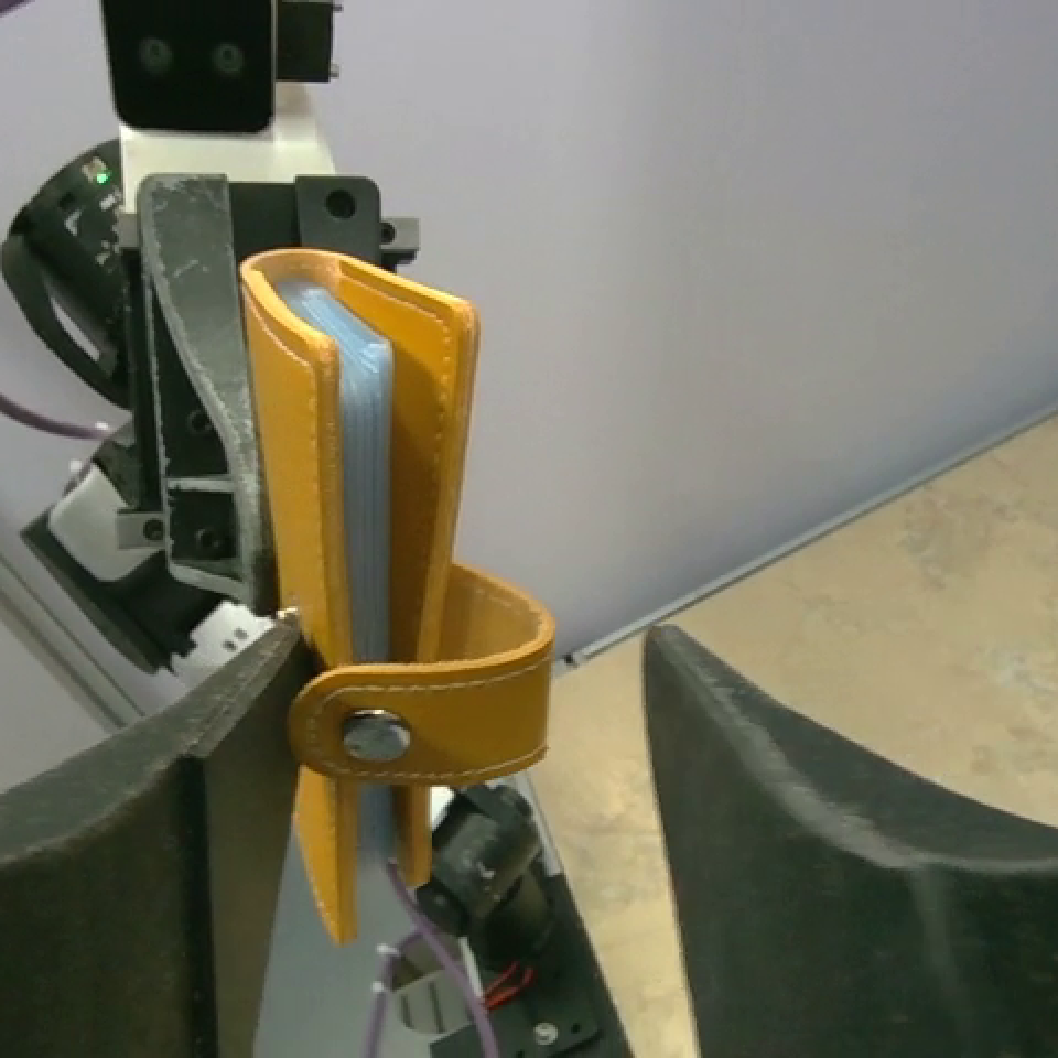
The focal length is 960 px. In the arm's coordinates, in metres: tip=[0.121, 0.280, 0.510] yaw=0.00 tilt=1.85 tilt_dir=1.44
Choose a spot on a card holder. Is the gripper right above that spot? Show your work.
Card holder: pixel (463, 677)
Spot straight below the gripper: (475, 642)
Error right in the picture ~ 0.001 m
Error up in the picture ~ -0.015 m
Picture right, in the arm's axes = (cos(yaw), sin(yaw)) = (cos(0.00), sin(0.00)) = (1.000, 0.000)
Picture up, in the arm's axes = (-sin(yaw), cos(yaw)) = (0.000, 1.000)
Move = error right * picture right + error up * picture up = 0.001 * (1.000, 0.000) + (-0.015) * (0.000, 1.000) = (0.001, -0.015) m
Target = tip + move = (0.121, 0.280) + (0.001, -0.015) = (0.122, 0.265) m
Length of the move = sqrt(0.001**2 + (-0.015)**2) = 0.015 m
Lined up (within 0.02 m)? 0.015 < 0.02, so yes
